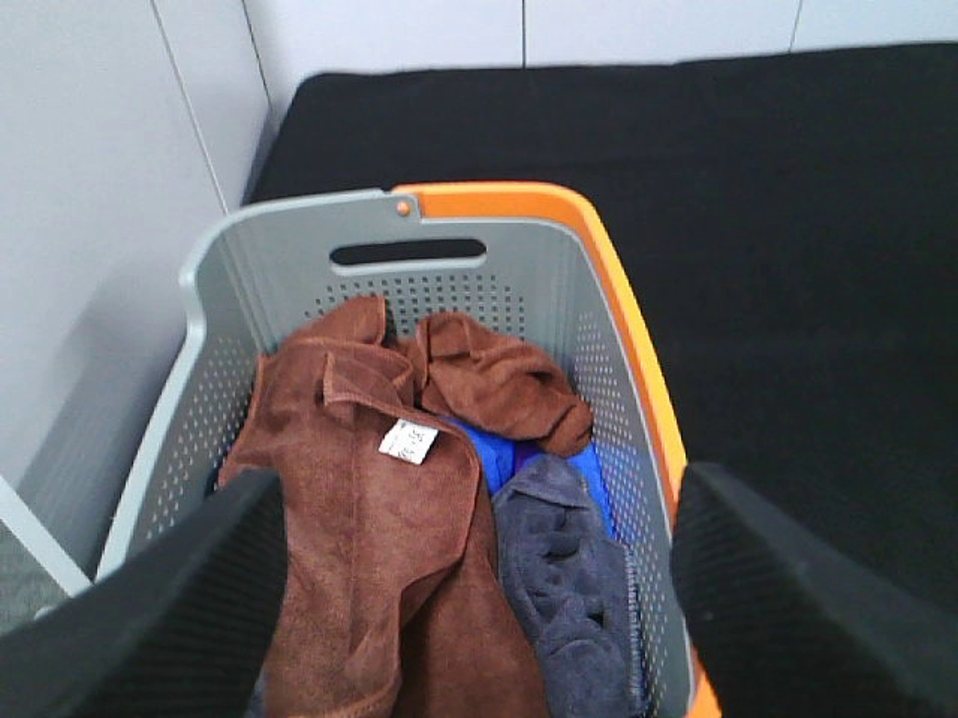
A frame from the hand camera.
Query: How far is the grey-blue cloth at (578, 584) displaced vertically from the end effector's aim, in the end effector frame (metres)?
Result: Seen from the wrist camera, the grey-blue cloth at (578, 584) sits off the gripper axis vertically, at 0.208 m down.
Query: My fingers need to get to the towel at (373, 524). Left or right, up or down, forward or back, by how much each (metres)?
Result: The arm brings its fingertips to the towel by translating the gripper 0.054 m left, 0.177 m down and 0.245 m forward.
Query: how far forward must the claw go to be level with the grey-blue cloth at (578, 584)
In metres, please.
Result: Along where the gripper points, the separation between its tips and the grey-blue cloth at (578, 584) is 0.232 m.
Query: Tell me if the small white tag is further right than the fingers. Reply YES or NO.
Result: NO
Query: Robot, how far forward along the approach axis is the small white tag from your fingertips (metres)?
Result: The forward offset of the small white tag from the gripper's fingertips along the gripper's pointing direction is 0.299 m.
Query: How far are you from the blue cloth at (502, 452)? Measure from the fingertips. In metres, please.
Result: The distance separating the blue cloth at (502, 452) from the fingertips is 0.396 m.
